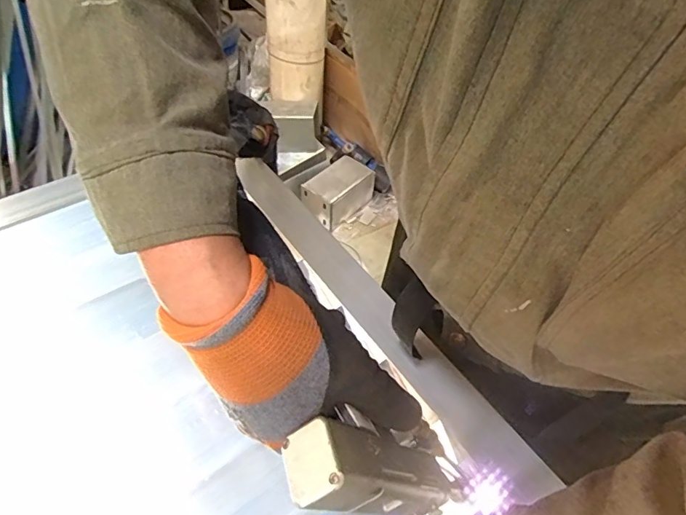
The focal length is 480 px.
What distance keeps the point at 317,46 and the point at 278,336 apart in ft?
5.14

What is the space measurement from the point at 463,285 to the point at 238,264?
4.96 inches

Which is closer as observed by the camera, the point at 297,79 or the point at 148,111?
the point at 148,111

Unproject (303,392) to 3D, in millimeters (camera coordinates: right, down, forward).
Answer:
(-22, 74, 262)

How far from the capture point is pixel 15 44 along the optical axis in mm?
1413

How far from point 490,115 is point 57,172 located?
1.76 m

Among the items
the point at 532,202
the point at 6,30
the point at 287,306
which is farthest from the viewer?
the point at 6,30

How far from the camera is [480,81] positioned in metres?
0.21

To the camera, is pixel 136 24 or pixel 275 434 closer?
pixel 136 24

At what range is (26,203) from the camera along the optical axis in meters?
0.58

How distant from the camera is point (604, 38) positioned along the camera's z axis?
0.18 metres

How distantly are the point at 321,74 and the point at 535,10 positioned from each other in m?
1.63

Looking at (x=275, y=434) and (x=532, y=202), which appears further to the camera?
(x=275, y=434)

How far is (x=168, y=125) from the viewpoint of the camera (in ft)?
0.80

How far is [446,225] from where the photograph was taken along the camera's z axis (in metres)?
0.25

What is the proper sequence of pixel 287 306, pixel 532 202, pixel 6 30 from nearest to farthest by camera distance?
pixel 532 202
pixel 287 306
pixel 6 30

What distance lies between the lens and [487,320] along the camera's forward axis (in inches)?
10.86

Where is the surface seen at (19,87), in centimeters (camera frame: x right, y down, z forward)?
(-103.1, -54.2, 151.2)

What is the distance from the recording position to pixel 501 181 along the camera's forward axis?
226 millimetres

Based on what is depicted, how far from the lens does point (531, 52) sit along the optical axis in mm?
189

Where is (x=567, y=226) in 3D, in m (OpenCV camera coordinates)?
(0.110, -0.015, 0.233)

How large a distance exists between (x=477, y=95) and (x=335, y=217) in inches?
58.12

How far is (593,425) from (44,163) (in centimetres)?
169.0
